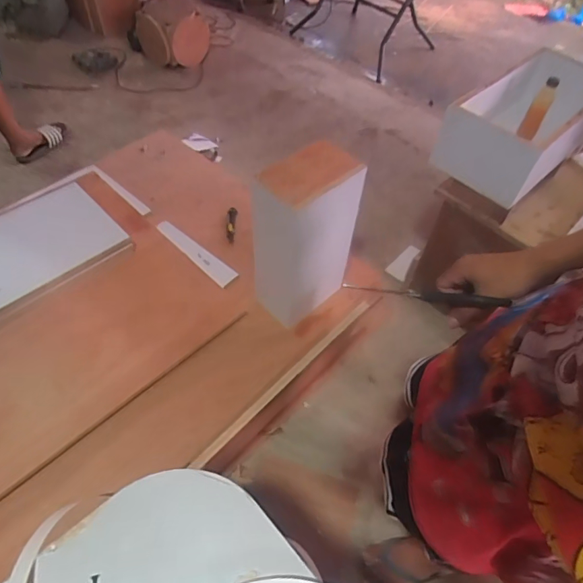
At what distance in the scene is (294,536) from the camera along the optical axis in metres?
1.19

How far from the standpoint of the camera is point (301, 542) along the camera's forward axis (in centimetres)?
117.9

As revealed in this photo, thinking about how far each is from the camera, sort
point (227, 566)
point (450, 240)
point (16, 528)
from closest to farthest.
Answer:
point (227, 566)
point (16, 528)
point (450, 240)

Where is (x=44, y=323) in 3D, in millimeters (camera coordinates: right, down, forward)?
(-733, 95, 1353)

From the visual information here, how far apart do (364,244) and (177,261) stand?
762 millimetres

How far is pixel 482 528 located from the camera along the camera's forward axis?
455mm

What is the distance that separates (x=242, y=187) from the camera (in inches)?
73.02

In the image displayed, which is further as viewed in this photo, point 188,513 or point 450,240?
point 450,240

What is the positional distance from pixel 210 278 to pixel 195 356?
0.29 metres

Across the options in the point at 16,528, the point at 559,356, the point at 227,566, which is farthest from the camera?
the point at 16,528

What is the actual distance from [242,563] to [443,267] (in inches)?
45.68

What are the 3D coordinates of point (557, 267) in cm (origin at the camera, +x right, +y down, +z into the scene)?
(32.5, -2.9, 54.5)

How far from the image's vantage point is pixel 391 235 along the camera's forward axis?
193.3cm

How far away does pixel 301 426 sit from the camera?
4.609 feet

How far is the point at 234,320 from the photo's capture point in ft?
4.73

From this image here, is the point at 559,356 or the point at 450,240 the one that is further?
the point at 450,240

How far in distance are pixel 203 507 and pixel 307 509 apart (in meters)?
0.84

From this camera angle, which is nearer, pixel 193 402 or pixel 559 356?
pixel 559 356

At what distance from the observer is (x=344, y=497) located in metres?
1.29

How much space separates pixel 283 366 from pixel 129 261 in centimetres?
62.7

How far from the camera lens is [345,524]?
123.0 cm

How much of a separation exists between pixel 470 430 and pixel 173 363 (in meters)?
1.10

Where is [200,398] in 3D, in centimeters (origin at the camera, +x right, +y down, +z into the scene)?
(-25.0, 29.3, 125.5)
